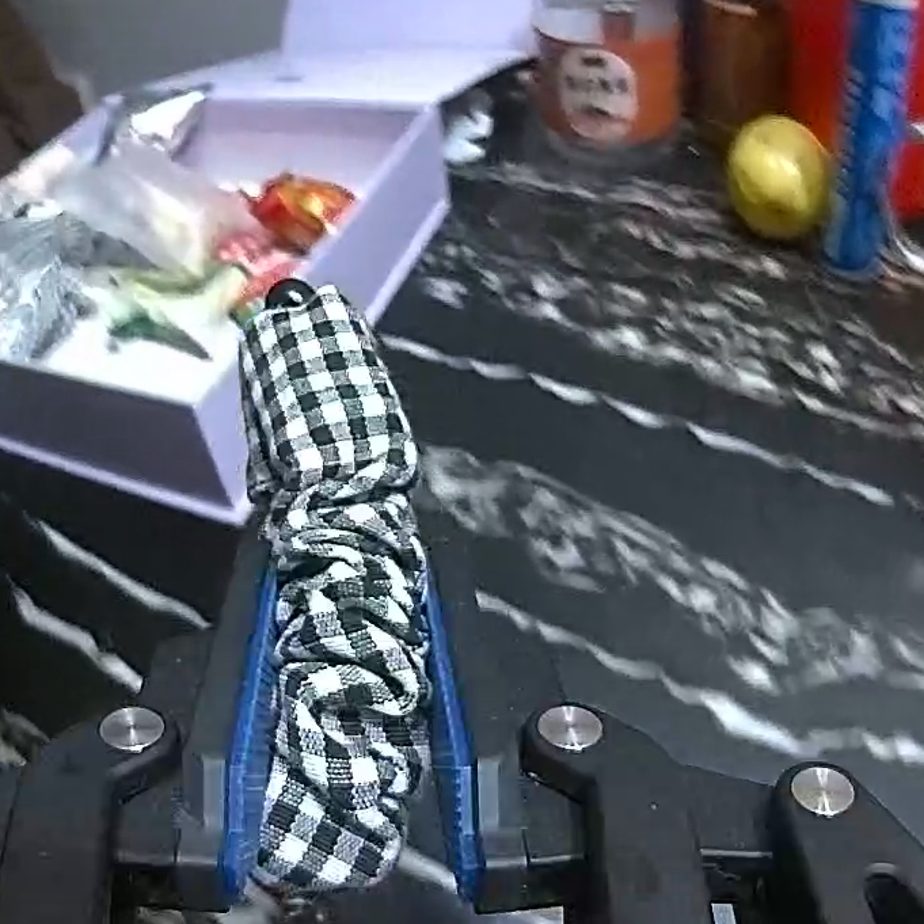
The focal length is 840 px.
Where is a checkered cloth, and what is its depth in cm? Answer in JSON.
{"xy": [333, 456], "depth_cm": 11.9}
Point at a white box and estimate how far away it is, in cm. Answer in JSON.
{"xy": [144, 419], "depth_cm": 28.2}
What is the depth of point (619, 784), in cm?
6.7
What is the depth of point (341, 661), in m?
0.10
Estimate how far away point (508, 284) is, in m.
0.38
